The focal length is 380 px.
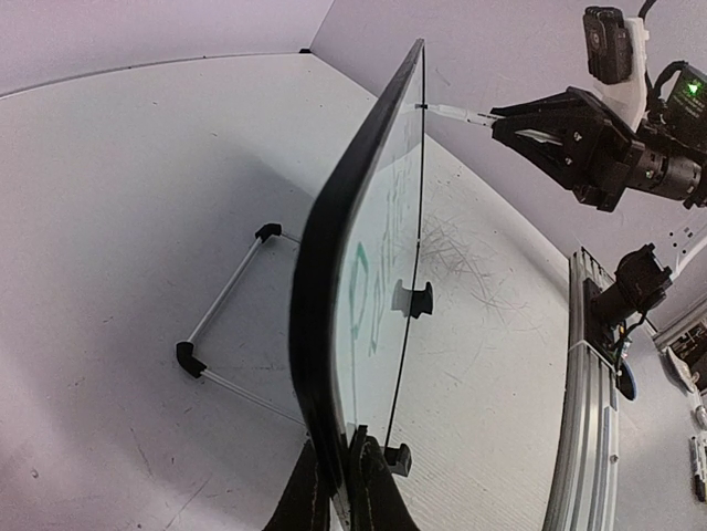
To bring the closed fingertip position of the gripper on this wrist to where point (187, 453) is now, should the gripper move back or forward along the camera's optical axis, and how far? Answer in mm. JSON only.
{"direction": "forward", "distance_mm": 95}

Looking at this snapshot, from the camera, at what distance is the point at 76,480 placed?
14.5 cm

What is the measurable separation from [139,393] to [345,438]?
0.187 metres

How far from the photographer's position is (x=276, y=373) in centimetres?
25.2

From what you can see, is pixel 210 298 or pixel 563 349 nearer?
pixel 210 298

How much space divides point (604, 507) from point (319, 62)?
88.6 cm

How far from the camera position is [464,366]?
34.0cm

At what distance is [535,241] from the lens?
62.5cm

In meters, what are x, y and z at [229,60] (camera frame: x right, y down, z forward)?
(-0.191, -0.329, 0.547)

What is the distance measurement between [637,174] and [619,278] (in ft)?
1.112

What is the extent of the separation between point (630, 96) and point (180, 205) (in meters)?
0.368

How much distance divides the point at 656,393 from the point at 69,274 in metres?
0.869

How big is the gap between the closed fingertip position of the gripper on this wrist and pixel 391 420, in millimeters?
189

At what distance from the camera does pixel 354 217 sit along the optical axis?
0.062 metres

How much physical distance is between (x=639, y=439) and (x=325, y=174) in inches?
23.10

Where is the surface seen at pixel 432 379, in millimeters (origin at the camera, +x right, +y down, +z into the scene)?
(77, 106, 311)

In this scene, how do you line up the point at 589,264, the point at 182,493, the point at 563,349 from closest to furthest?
the point at 182,493 < the point at 563,349 < the point at 589,264

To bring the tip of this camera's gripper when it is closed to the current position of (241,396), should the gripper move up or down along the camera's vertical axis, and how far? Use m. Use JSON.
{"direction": "down", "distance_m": 0.038}

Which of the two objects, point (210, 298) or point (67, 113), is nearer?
point (210, 298)

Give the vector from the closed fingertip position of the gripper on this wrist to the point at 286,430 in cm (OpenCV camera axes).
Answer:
(-3.8, 6.1, 13.3)

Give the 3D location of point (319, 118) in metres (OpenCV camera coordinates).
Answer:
(-0.037, -0.210, 0.540)

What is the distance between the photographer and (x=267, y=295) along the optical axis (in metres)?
0.292

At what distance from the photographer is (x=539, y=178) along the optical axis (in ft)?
2.160

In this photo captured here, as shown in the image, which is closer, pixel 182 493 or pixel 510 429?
pixel 182 493

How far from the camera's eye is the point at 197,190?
329 mm

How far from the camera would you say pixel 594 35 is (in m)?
0.185

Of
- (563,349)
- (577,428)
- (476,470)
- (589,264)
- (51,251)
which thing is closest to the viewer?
(51,251)
